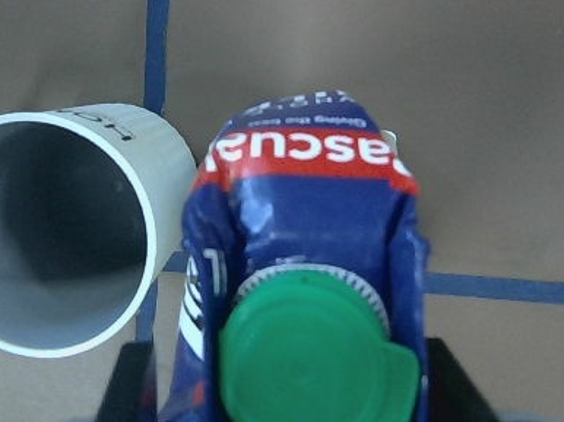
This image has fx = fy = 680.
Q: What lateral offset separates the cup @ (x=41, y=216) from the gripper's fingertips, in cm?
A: left by 9.8
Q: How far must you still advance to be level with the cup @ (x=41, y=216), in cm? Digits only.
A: 15.0
